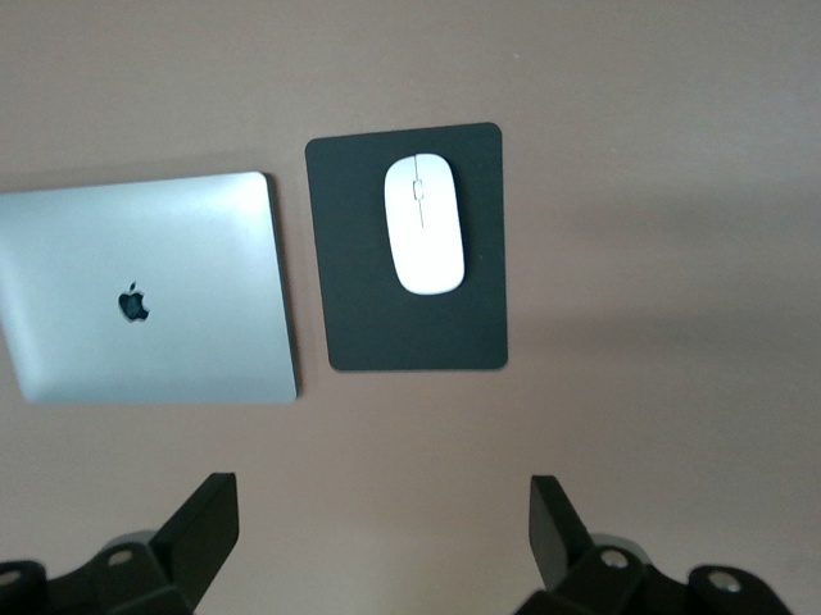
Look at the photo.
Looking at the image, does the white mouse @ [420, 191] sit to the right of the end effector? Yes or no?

Yes.

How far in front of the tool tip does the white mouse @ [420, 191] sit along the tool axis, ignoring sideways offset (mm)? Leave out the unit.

241

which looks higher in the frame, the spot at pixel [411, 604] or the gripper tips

The gripper tips.

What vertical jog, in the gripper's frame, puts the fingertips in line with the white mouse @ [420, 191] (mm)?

up: 138

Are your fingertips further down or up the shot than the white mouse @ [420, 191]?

Down.

